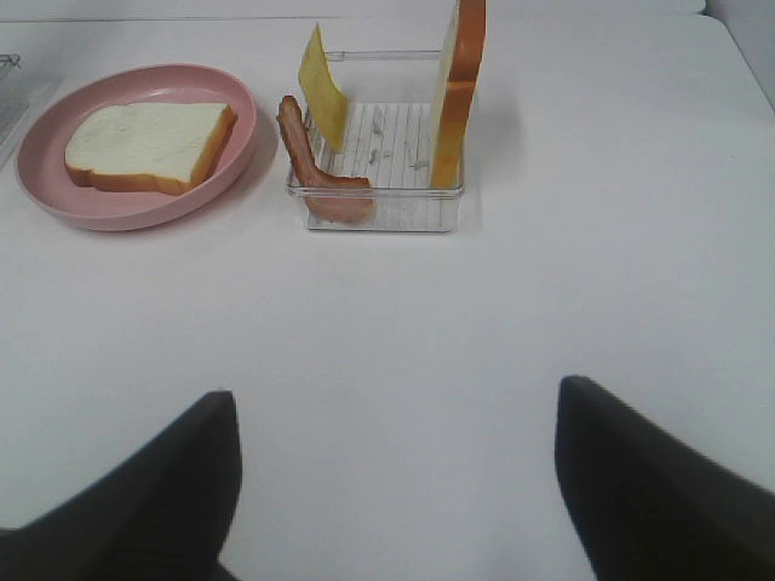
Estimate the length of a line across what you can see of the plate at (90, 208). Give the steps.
Physical size ≈ 19.8 cm
Edges: (22, 185), (255, 112)
Apparent size = √((255 − 22)² + (185 − 112)²) = 244 px
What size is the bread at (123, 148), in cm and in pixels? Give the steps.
Physical size ≈ 13.1 cm
Edges: (65, 148), (222, 148)
Apparent size = 222 − 65 = 157 px
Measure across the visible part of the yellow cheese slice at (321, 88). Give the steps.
Physical size ≈ 8.9 cm
Edges: (306, 49), (343, 144)
Apparent size = √((343 − 306)² + (144 − 49)²) = 102 px
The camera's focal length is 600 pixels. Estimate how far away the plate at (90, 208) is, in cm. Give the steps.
Distance from the camera = focal length × physical size ÷ apparent size = 600 × 19.8 ÷ 244 = 48.7 cm
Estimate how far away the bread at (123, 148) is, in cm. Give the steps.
Distance from the camera = focal length × physical size ÷ apparent size = 600 × 13.1 ÷ 157 = 50.1 cm
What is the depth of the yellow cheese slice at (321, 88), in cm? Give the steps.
Distance from the camera = focal length × physical size ÷ apparent size = 600 × 8.9 ÷ 102 = 52.4 cm
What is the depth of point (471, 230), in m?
0.474
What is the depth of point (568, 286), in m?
0.433
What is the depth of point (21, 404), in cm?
39.7
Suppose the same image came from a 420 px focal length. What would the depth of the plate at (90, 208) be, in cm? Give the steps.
Distance from the camera = focal length × physical size ÷ apparent size = 420 × 19.8 ÷ 244 = 34.1 cm
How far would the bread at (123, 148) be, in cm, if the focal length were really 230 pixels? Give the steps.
Distance from the camera = focal length × physical size ÷ apparent size = 230 × 13.1 ÷ 157 = 19.2 cm
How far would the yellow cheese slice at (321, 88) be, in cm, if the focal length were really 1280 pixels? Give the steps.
Distance from the camera = focal length × physical size ÷ apparent size = 1280 × 8.9 ÷ 102 = 111.7 cm
